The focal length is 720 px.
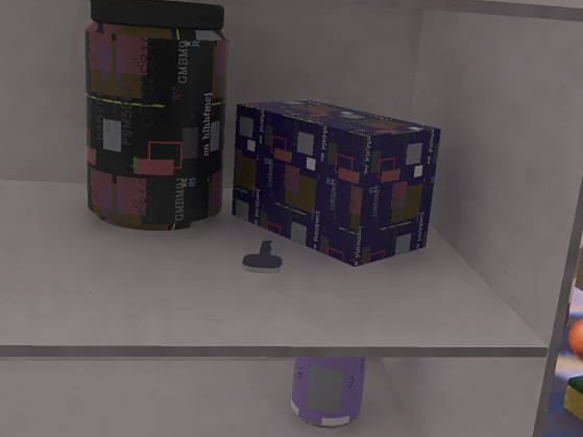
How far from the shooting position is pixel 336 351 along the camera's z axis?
1.044 ft

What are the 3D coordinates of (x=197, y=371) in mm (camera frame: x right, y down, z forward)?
(-77, 126, 587)

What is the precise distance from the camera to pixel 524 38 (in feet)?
1.20

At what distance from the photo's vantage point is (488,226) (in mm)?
404

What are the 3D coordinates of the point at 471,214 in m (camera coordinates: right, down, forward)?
(0.109, -0.002, 0.430)

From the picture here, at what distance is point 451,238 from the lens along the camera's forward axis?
1.523 ft

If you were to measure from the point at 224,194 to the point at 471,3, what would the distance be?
0.30 m

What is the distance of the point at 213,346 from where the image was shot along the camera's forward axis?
31.1 cm

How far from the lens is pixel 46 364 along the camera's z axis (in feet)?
1.91

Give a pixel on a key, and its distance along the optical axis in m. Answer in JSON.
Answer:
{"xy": [263, 261], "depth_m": 0.405}

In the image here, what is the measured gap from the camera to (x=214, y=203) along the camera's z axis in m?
0.47

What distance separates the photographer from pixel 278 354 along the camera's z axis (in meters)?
0.32

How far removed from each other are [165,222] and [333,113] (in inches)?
5.04
